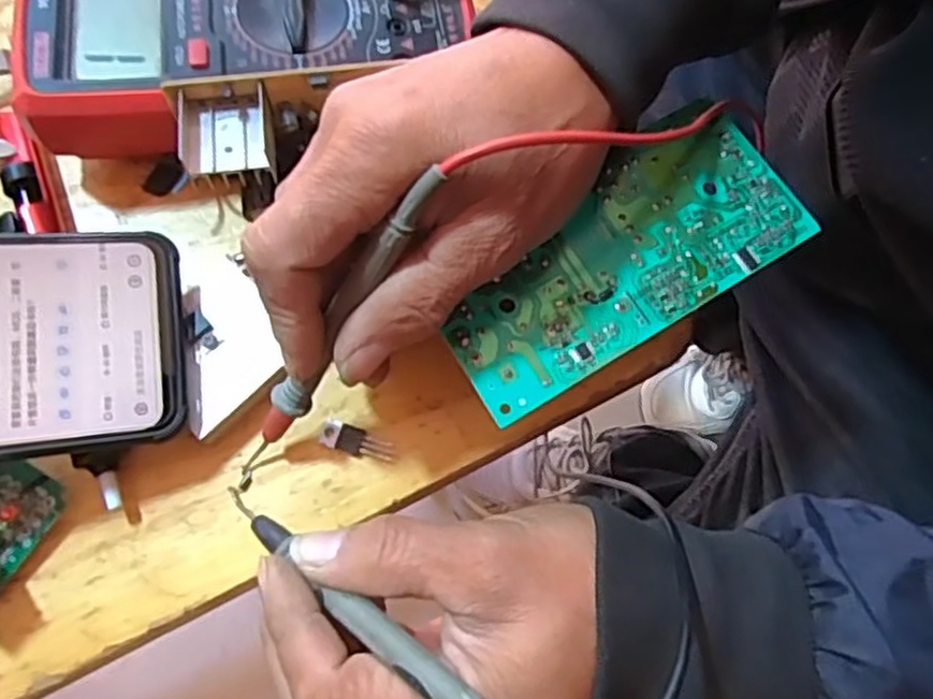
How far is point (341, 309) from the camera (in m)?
0.247
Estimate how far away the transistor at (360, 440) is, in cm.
29.5
